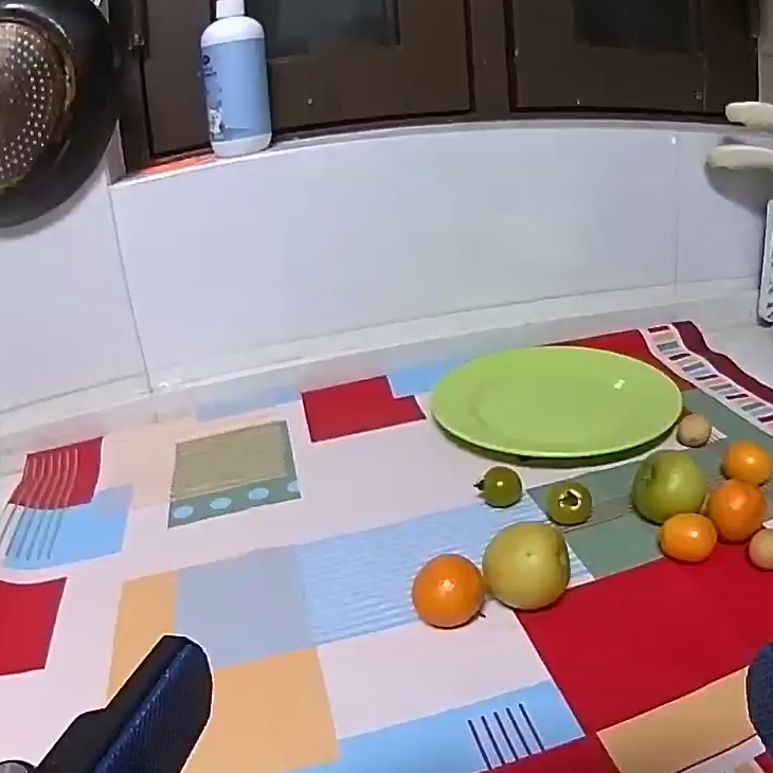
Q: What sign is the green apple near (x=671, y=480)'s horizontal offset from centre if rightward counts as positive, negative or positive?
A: positive
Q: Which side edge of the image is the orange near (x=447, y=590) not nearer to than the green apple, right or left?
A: right
